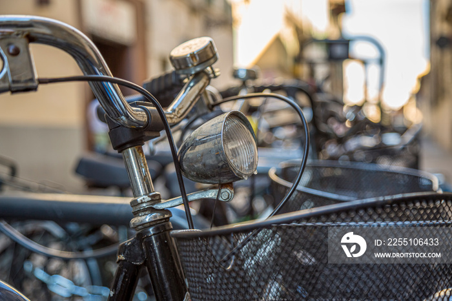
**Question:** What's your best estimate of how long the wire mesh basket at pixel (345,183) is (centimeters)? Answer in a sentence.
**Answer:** In real life, the wire mesh basket at pixel (345,183) is about 32.4 centimeters long.

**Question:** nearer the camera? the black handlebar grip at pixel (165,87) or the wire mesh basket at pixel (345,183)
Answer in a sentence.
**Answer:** Between the black handlebar grip at pixel (165,87) and the wire mesh basket at pixel (345,183), the lens is nearest to the black handlebar grip.

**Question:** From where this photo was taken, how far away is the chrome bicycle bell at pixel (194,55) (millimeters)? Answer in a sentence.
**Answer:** In this image, the depth of the chrome bicycle bell at pixel (194,55) is roughly 873 millimeters.

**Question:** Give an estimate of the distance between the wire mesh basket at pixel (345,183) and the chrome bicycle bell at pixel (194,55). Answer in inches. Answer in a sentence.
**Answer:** A straight line from the wire mesh basket at pixel (345,183) to the chrome bicycle bell at pixel (194,55) would be 25.4 inches long.

